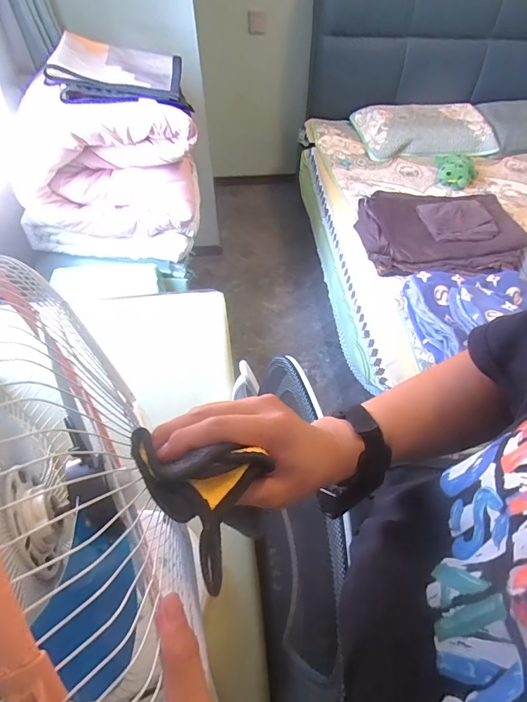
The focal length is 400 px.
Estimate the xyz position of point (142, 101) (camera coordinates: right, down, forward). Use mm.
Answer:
(-310, -647, 1105)

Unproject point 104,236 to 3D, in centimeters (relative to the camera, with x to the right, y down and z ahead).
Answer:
(-47.9, -34.7, 129.2)

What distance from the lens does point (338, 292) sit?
1.662 m

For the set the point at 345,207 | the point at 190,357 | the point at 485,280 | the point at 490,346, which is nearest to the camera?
the point at 490,346

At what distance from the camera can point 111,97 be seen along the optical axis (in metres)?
1.100

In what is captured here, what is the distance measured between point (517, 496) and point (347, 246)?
147.7 cm

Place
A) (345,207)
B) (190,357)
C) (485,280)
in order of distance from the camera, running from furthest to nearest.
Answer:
1. (345,207)
2. (485,280)
3. (190,357)

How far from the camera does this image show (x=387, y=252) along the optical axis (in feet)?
4.518

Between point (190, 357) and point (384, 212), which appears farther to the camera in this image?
point (384, 212)

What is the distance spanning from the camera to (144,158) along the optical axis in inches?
46.70

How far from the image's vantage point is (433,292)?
4.112ft

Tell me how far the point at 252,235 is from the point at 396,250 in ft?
3.234

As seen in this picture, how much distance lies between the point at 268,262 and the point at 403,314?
983 mm

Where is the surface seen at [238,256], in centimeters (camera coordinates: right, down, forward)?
(-11.9, -48.3, 210.3)

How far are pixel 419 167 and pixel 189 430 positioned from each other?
193.6 centimetres

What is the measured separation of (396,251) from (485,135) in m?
1.037

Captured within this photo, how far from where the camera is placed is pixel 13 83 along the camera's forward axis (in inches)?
50.78

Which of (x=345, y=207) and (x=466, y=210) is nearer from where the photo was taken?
(x=466, y=210)

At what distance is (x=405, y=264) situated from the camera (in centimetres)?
137.1

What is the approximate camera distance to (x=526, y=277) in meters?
1.318

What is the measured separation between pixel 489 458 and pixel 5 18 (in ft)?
5.363

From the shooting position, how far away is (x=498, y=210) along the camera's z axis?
4.891ft

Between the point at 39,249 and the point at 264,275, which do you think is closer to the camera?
the point at 39,249
